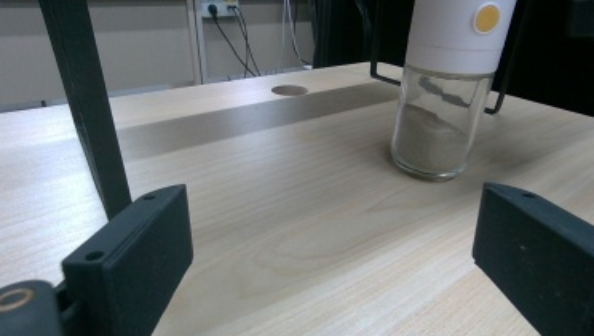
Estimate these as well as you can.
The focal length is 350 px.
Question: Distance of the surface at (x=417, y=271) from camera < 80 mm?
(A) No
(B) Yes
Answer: A

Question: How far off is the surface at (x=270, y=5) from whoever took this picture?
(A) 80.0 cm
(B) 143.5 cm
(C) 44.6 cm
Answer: B

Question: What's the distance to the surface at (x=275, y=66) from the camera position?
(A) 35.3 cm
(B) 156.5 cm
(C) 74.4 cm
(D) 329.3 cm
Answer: B

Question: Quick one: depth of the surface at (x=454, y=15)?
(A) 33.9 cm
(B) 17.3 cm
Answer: B

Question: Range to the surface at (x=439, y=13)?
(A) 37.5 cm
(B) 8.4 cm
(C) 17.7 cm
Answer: C

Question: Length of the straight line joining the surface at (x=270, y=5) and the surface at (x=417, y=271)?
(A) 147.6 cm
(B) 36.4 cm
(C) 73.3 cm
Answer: A

